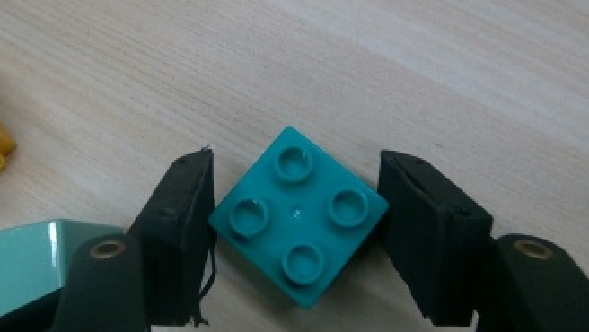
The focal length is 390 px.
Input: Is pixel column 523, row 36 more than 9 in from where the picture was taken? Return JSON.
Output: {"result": false}
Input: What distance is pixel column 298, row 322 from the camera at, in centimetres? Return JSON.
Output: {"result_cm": 10.7}
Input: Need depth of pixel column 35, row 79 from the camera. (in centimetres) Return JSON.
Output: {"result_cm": 12.2}
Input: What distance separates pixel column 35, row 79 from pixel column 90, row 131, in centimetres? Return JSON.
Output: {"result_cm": 2.8}
